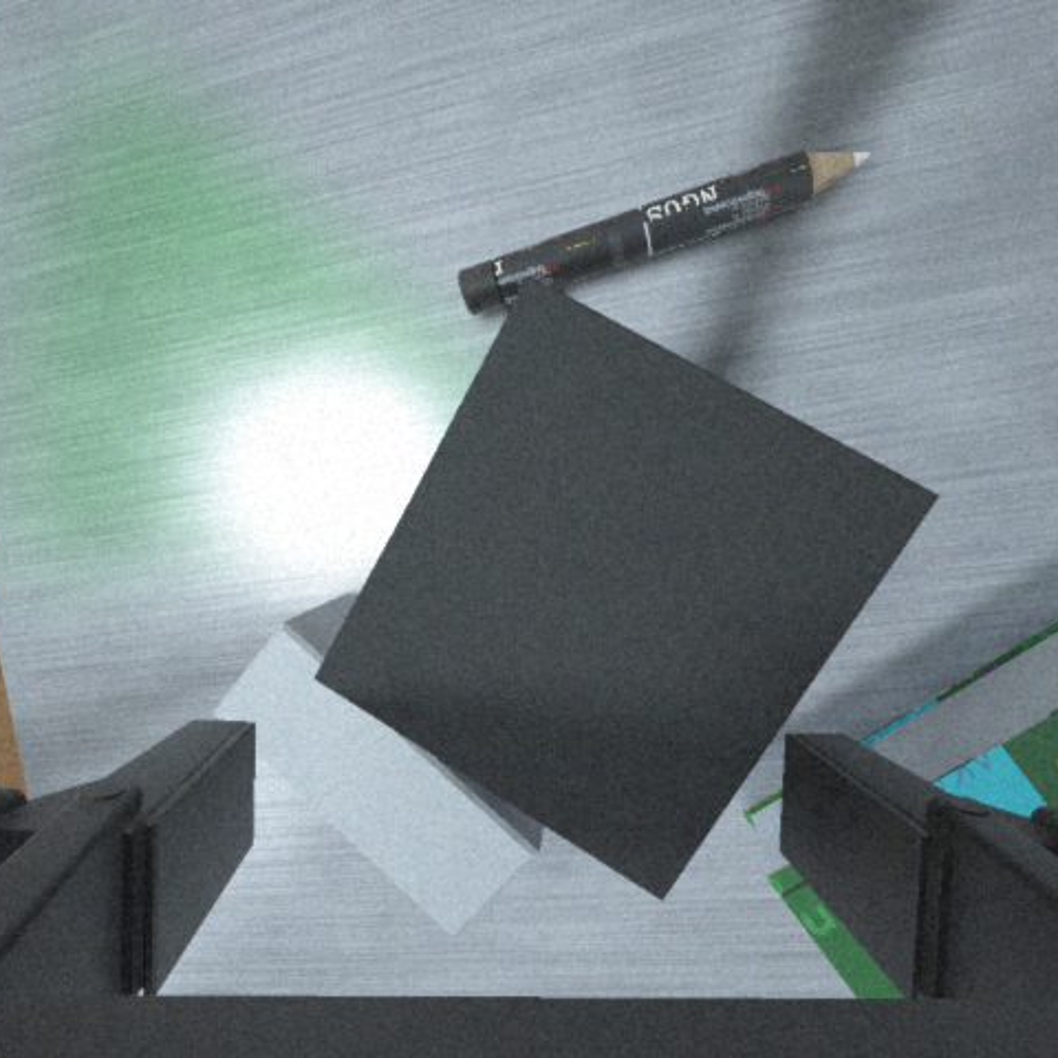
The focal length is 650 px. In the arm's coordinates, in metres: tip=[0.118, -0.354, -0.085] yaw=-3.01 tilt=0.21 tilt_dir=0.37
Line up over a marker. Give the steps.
Marker: pixel (655, 225)
Going straight down, the gripper lands at: (529, 762)
Gap right in the picture ~ 0.021 m
Gap up in the picture ~ 0.125 m
Picture right, in the arm's axes = (cos(yaw), sin(yaw)) = (cos(-3.01), sin(-3.01)) = (-0.991, -0.131)
Picture up, in the arm's axes = (-sin(yaw), cos(yaw)) = (0.131, -0.991)
Move = gap right * picture right + gap up * picture up = 0.021 * (-0.991, -0.131) + 0.125 * (0.131, -0.991) = (-0.004, -0.127) m
New position = tip + move = (0.118, -0.354) + (-0.004, -0.127) = (0.114, -0.481) m
Distance to move = sqrt((-0.004)**2 + (-0.127)**2) = 0.127 m
Lined up before the move (within 0.02 m)? 0.127 >= 0.02, so no
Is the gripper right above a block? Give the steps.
Block: pixel (378, 779)
Going straight down, the gripper lands at: (529, 762)
Gap right in the picture ~ -0.046 m
Gap up in the picture ~ -0.030 m
Picture right, in the arm's axes = (cos(yaw), sin(yaw)) = (cos(-3.01), sin(-3.01)) = (-0.991, -0.131)
Picture up, in the arm's axes = (-sin(yaw), cos(yaw)) = (0.131, -0.991)
Move = gap right * picture right + gap up * picture up = -0.046 * (-0.991, -0.131) + (-0.030) * (0.131, -0.991) = (0.042, 0.036) m
New position = tip + move = (0.118, -0.354) + (0.042, 0.036) = (0.160, -0.318) m
Distance to move = sqrt(0.042**2 + 0.036**2) = 0.055 m
Lined up (within 0.02 m)? 0.055 >= 0.02, so no
